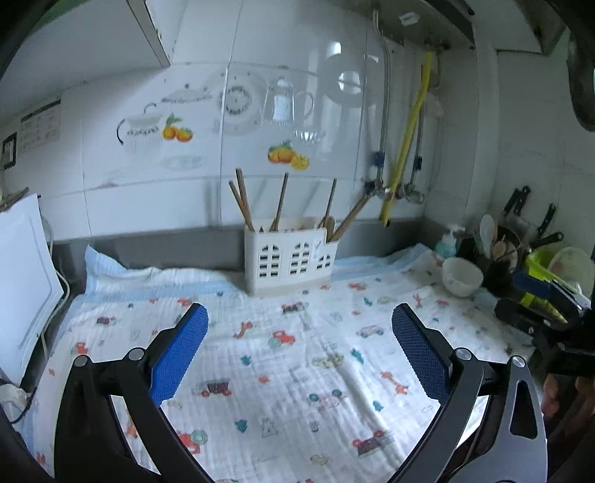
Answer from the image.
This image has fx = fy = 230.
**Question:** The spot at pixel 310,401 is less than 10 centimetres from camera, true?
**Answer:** No

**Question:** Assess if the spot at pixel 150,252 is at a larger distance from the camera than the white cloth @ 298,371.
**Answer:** Yes

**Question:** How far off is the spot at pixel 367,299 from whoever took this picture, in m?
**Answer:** ~0.469 metres

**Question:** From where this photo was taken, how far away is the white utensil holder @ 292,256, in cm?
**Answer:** ~43.2 centimetres

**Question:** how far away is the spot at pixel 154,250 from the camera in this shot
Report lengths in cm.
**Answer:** ~42.3 centimetres

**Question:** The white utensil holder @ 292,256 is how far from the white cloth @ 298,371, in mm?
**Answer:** ~212 millimetres

